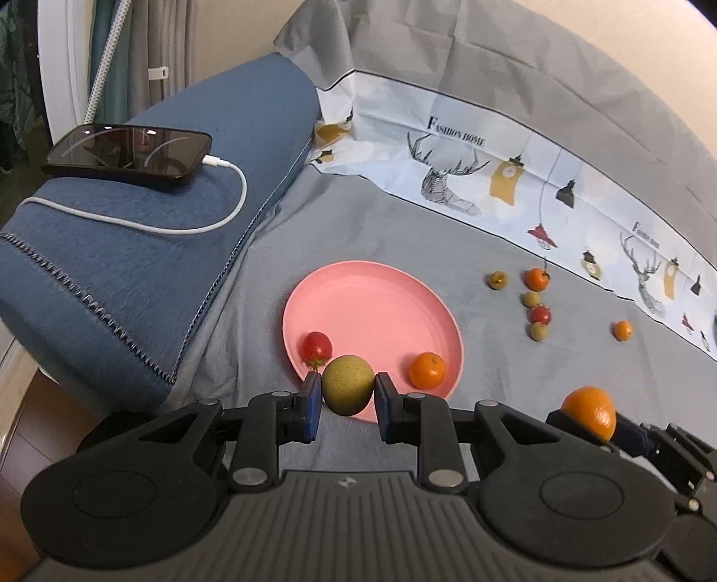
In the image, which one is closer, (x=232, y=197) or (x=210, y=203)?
(x=210, y=203)

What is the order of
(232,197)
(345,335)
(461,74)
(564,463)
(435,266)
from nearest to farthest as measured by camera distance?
(564,463), (232,197), (345,335), (435,266), (461,74)

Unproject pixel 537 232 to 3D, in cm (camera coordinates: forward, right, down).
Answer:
(60.2, 38.4, -13.9)

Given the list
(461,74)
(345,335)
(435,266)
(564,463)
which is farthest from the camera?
(461,74)

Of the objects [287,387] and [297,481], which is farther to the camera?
[287,387]

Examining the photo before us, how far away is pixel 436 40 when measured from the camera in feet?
1.588

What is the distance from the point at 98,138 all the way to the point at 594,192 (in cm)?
91.3

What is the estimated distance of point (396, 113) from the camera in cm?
59.3

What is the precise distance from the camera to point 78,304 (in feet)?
0.513

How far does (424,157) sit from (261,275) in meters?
0.446

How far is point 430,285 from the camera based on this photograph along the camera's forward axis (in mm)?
448

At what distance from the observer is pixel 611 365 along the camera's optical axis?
0.431m

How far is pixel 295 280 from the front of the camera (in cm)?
37.6

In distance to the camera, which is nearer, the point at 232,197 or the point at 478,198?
the point at 232,197

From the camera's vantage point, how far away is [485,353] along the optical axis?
386mm

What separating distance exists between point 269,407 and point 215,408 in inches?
0.66

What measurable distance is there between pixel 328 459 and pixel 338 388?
0.595 ft

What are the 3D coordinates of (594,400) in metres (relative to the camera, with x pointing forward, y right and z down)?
(0.148, 0.141, 0.059)

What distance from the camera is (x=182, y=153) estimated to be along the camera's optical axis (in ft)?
0.762

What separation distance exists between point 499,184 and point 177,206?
0.632m

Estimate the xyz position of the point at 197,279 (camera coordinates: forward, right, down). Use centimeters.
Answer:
(27.3, -13.5, -1.8)

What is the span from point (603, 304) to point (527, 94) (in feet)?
1.458

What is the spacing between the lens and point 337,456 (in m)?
0.279
